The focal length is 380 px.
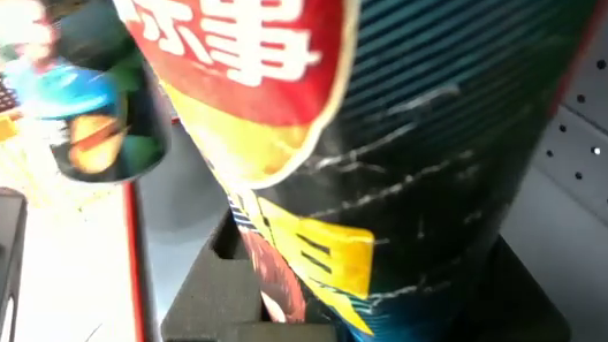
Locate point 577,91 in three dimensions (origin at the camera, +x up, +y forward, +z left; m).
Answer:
(0.052, 0.239, -0.180)

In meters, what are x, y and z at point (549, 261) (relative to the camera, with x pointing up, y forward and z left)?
(-0.064, 0.260, -0.173)

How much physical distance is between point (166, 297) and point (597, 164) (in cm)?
29.8

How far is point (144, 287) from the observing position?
0.864 ft

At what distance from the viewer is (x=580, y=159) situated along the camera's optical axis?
0.250 metres

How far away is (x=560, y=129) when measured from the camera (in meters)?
0.258

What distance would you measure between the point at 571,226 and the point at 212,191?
275 mm

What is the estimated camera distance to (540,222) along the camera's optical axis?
0.899ft

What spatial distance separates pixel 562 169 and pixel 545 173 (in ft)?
0.052

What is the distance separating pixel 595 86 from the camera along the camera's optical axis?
22.7 centimetres

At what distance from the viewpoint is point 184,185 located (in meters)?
0.326

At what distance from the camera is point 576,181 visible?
25.8cm

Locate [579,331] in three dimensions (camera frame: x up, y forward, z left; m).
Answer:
(-0.099, 0.229, -0.171)

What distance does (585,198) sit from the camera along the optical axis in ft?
0.843

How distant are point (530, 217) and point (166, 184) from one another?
294mm

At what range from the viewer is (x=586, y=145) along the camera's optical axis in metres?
0.243
